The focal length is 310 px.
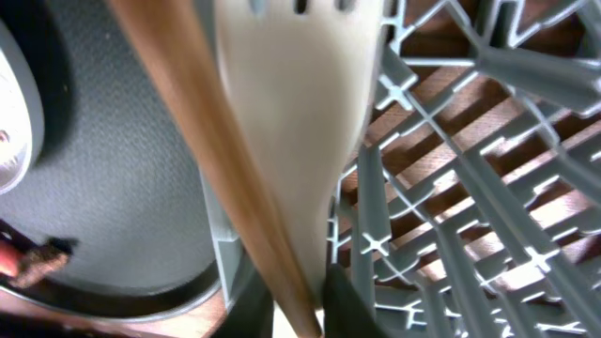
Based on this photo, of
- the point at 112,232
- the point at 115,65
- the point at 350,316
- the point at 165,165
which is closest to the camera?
the point at 350,316

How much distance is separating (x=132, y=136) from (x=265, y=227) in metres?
0.173

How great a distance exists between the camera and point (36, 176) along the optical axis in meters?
0.249

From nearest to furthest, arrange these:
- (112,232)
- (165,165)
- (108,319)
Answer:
(165,165) < (112,232) < (108,319)

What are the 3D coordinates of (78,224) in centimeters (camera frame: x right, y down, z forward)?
(-19.5, 5.0, 26.8)

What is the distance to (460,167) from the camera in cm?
16.2

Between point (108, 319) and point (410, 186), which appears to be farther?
point (108, 319)

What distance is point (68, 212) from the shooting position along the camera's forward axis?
262 mm

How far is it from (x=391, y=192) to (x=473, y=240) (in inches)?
2.95

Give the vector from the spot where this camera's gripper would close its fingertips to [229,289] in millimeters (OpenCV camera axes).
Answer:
(-27, 14, 28)

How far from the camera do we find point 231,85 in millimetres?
96

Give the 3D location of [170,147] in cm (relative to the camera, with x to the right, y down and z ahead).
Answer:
(-9.0, -1.4, 21.4)

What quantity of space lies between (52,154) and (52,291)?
0.556ft

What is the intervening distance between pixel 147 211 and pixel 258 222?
197 mm

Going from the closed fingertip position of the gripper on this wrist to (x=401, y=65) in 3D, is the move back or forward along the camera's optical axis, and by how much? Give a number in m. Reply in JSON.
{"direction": "forward", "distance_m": 0.035}

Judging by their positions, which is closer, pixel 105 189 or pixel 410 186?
pixel 410 186

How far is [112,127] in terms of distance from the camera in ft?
0.702

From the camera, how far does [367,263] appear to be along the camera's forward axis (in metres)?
0.167

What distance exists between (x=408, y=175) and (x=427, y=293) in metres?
0.086

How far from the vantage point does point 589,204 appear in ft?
0.603

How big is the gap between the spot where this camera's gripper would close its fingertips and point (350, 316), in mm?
36

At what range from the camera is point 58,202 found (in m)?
0.259

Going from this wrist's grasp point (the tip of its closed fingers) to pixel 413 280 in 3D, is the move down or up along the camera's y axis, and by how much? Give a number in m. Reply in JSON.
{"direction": "down", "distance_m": 0.043}

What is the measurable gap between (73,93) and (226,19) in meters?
0.178

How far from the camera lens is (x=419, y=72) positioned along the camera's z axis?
0.160 m

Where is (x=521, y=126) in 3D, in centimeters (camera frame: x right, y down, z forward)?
(11.1, -2.1, 14.9)

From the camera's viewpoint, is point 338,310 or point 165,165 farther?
point 165,165
